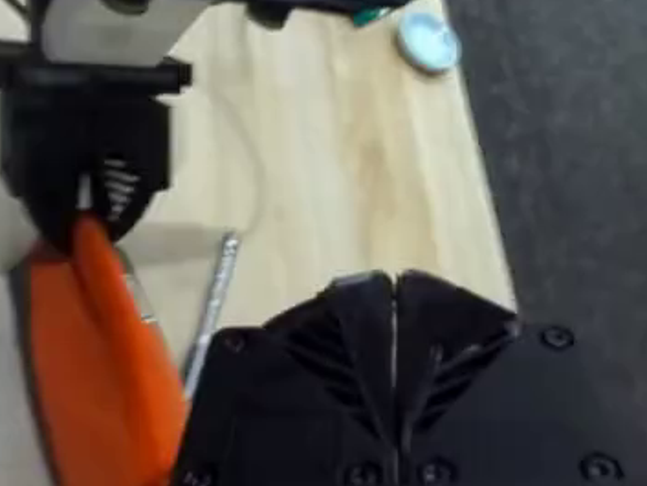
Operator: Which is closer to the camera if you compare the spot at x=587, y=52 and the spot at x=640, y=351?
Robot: the spot at x=640, y=351
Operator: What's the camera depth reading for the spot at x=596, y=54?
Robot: 2.77 m
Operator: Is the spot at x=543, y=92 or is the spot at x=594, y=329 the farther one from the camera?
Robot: the spot at x=543, y=92
